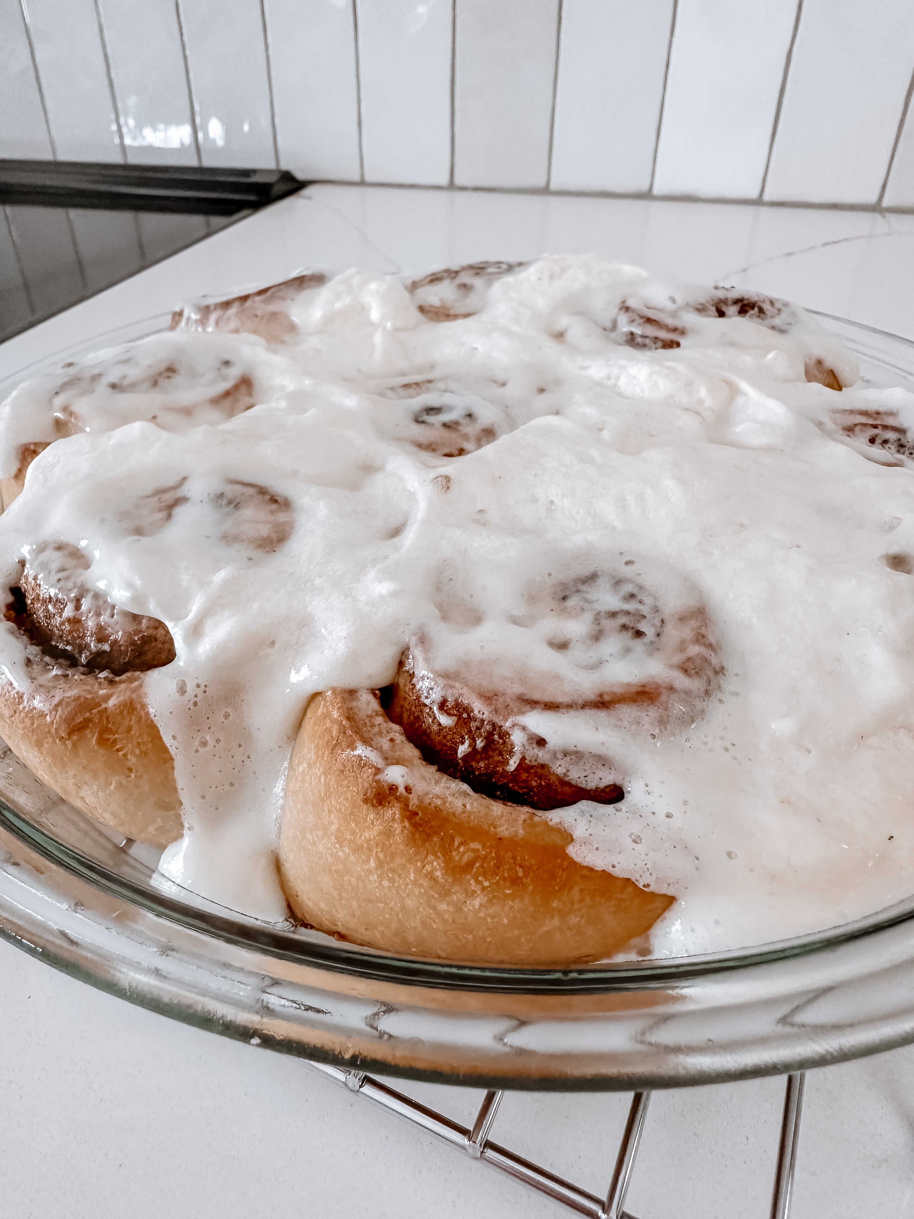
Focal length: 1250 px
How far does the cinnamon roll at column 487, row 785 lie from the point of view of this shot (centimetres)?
21.5
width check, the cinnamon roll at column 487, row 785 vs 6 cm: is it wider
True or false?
True
